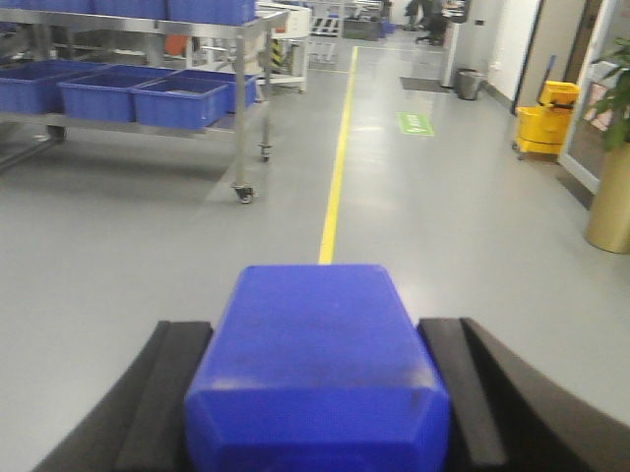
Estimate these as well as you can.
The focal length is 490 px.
- pixel (35, 104) compared to pixel (156, 247), nearer: Pixel (156, 247)
- pixel (130, 85) compared to pixel (298, 341), nearer: Pixel (298, 341)
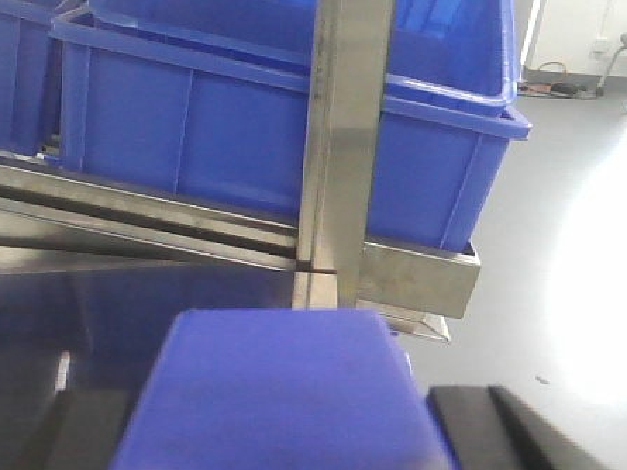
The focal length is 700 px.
- pixel (257, 231) compared to pixel (121, 401), nearer: Pixel (121, 401)
- pixel (257, 386) compared to pixel (161, 161), nearer: Pixel (257, 386)
